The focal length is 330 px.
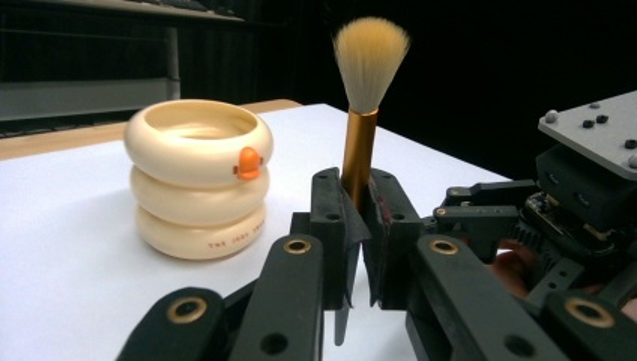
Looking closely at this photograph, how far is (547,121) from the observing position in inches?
6.90

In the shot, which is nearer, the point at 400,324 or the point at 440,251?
the point at 440,251

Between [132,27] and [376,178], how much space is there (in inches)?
67.22

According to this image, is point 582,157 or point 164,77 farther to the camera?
point 164,77

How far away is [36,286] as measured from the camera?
205 millimetres

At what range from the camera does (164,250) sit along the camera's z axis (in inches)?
9.31

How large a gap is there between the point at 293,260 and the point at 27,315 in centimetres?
21.4

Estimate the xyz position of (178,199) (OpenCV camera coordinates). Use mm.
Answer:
(-91, 13, 213)

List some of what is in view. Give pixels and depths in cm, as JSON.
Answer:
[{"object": "brush", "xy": [361, 151], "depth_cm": 9.4}]

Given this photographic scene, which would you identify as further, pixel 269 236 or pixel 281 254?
pixel 269 236

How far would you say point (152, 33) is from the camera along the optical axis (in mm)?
1489

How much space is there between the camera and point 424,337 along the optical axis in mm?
69

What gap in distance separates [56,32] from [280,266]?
1.69m

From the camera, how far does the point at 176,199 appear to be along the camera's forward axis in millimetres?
214

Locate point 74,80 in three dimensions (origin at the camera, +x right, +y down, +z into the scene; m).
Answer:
(-1.021, -0.418, 1.356)

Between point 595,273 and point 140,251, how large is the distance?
28.5cm

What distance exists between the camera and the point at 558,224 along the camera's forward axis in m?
0.17

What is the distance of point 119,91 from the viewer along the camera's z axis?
148.5 cm
